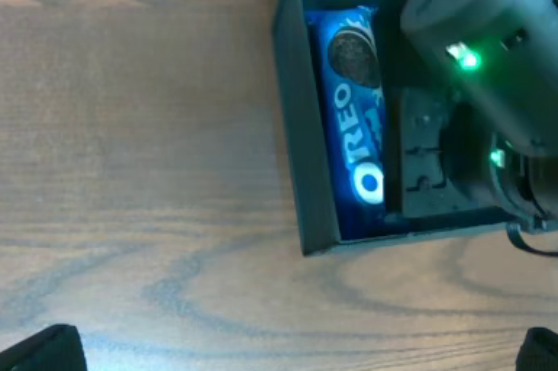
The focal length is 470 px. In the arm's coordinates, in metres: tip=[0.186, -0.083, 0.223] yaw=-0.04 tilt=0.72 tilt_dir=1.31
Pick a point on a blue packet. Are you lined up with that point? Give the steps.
Blue packet: at (352, 84)
Spot straight below the gripper: (228, 313)
Error right in the image ≈ 0.075 m
Error up in the image ≈ 0.153 m
Image right, in the arm's axes = (cos(yaw), sin(yaw)) = (cos(-0.04), sin(-0.04)) = (0.999, -0.040)
Image up, in the arm's axes = (-sin(yaw), cos(yaw)) = (0.040, 0.999)
Move = error right · image right + error up · image up = 0.075 · (0.999, -0.040) + 0.153 · (0.040, 0.999) = (0.081, 0.150) m
Target = tip + move = (0.186, -0.083) + (0.081, 0.150) = (0.267, 0.067) m
Distance to move = √(0.081² + 0.150²) = 0.170 m
Lined up (within 0.02 m)? 0.170 ≥ 0.02, so no
